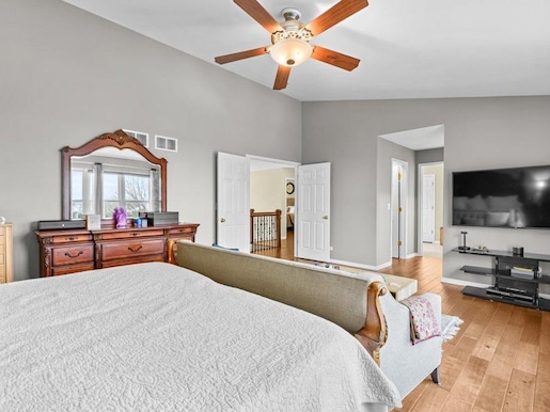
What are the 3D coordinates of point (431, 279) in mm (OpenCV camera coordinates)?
(2436, 1148, 4941)

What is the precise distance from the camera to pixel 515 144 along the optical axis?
13.8 feet

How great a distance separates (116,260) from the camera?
3.21m

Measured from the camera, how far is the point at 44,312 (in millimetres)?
1212

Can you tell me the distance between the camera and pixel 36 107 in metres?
3.02

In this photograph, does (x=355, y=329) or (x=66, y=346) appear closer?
(x=66, y=346)

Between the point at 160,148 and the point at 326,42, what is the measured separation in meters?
2.44

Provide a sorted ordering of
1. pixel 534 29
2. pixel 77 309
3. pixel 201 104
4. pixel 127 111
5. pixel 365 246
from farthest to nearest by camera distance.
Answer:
1. pixel 365 246
2. pixel 201 104
3. pixel 127 111
4. pixel 534 29
5. pixel 77 309

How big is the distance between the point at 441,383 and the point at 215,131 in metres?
4.05

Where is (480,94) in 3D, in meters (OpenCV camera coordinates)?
(2.72, -1.49, 4.29)

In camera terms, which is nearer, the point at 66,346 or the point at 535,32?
the point at 66,346

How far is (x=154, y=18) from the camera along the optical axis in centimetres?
344

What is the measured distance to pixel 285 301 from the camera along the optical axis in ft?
5.72

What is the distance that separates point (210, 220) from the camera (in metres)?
4.63

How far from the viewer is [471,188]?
4425 mm

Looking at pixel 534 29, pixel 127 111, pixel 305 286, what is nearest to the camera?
pixel 305 286

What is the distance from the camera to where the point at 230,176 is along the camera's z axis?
4849 millimetres

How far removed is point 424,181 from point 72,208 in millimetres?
8633

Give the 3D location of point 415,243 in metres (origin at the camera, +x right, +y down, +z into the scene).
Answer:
(3.13, 0.85, 7.06)

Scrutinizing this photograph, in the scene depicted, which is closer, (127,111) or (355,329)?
(355,329)

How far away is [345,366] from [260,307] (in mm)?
405

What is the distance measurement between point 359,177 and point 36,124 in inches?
189

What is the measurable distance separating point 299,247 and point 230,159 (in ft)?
8.11
